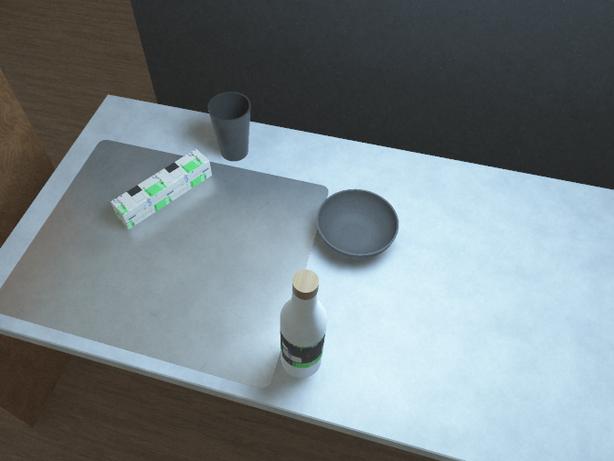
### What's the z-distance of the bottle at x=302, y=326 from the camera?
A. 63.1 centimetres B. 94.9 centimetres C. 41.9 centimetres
A.

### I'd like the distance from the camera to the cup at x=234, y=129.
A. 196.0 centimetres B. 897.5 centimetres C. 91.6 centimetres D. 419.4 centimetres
C.

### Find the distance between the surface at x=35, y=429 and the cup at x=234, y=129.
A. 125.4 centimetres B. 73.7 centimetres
A.

